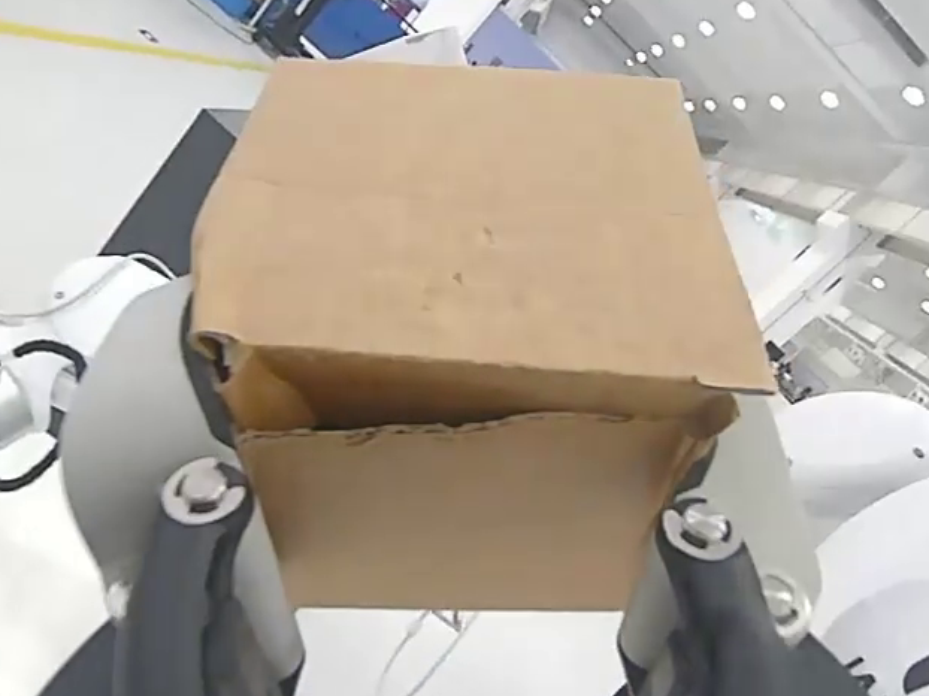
[request] I need the width of the box seen at (475, 320). Tell me briefly.
[reply] Around 8 cm across.
[request] Camera-to-box seen at (475, 320) range? Tell me briefly.
[reply] 10 cm or so.
